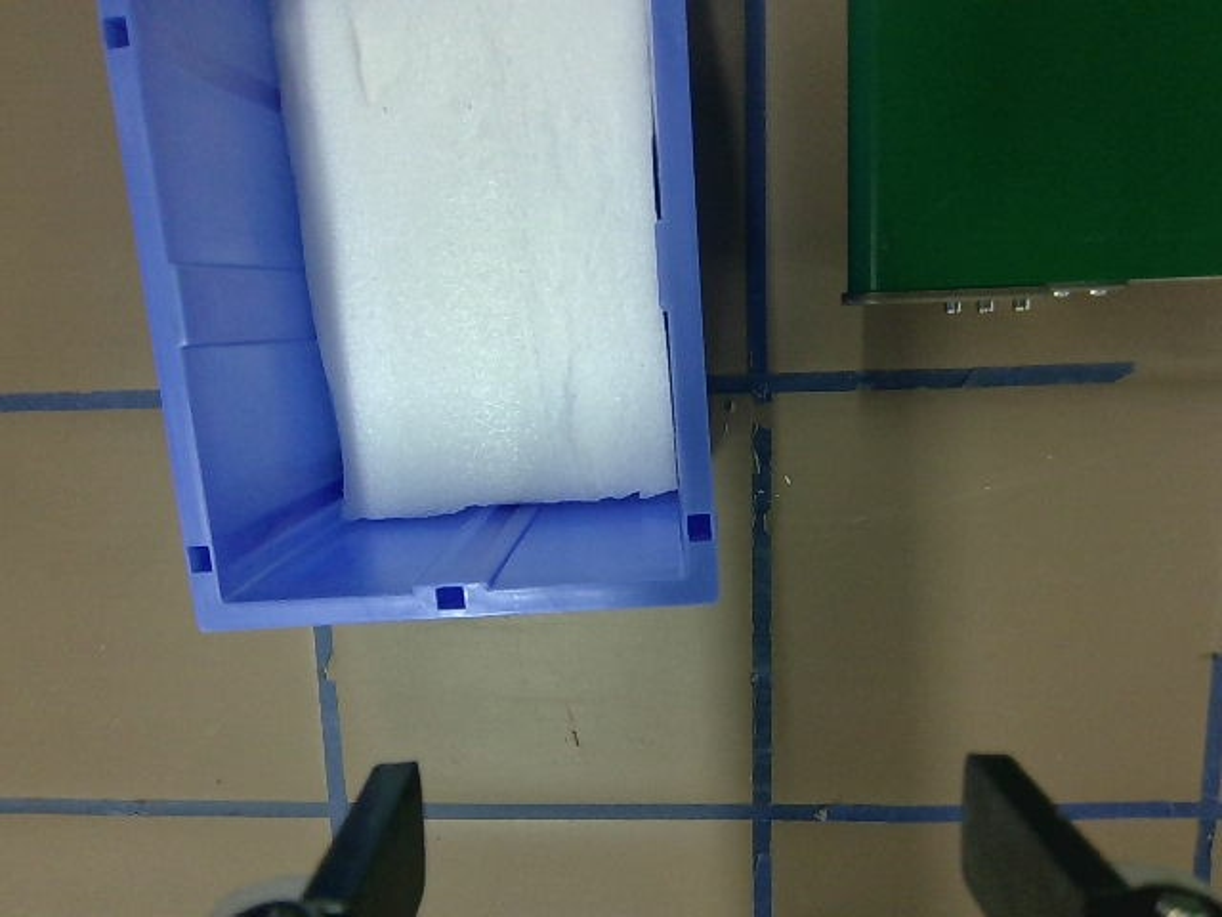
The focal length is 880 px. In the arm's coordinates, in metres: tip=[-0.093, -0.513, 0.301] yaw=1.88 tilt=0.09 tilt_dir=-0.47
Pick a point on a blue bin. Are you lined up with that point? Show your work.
Blue bin: pixel (277, 558)
Going straight down, the gripper lands at: (678, 542)
Gap right in the picture ≈ -0.171 m
Gap up in the picture ≈ -0.018 m
Picture right, in the arm's axes = (cos(yaw), sin(yaw)) = (cos(1.88), sin(1.88)) = (-0.304, 0.953)
Picture up, in the arm's axes = (-sin(yaw), cos(yaw)) = (-0.953, -0.304)
Move = gap right × picture right + gap up × picture up = -0.171 × (-0.304, 0.953) + (-0.018) × (-0.953, -0.304) = (0.069, -0.157) m
Goal = tip + move = (-0.093, -0.513) + (0.069, -0.157) = (-0.024, -0.670) m
Length of the move = √(0.069² + (-0.157)²) = 0.171 m
Lined up (within 0.02 m)? 0.171 ≥ 0.02, so no
